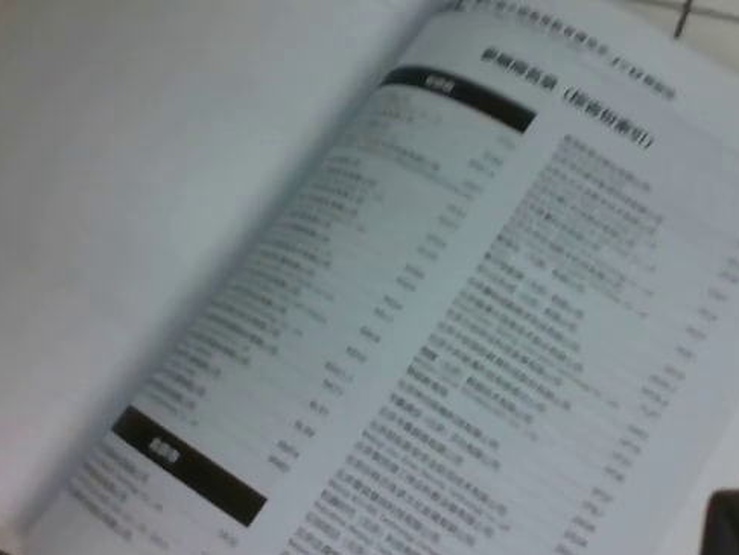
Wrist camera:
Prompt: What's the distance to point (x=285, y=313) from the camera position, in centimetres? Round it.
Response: Roughly 35 cm from the viewpoint.

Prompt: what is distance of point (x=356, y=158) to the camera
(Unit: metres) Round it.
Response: Estimated at 0.38 m.

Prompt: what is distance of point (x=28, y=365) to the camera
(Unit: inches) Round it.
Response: The depth is 15 in.

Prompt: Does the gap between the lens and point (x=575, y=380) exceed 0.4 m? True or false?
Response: False

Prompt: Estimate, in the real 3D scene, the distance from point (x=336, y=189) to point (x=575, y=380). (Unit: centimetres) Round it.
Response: That's roughly 13 cm.

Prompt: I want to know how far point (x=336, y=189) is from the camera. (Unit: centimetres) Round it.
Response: 38 cm or so.

